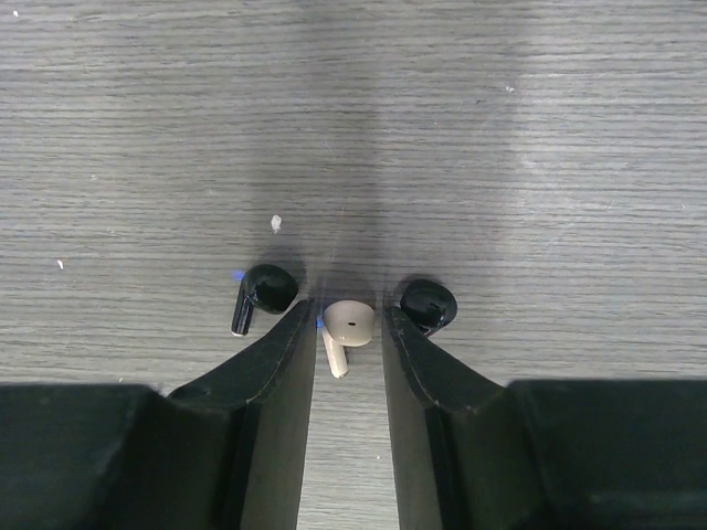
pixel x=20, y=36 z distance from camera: 0.126 metres
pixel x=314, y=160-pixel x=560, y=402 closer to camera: pixel x=560, y=402
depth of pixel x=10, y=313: 0.159 metres
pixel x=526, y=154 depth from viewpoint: 0.129 metres
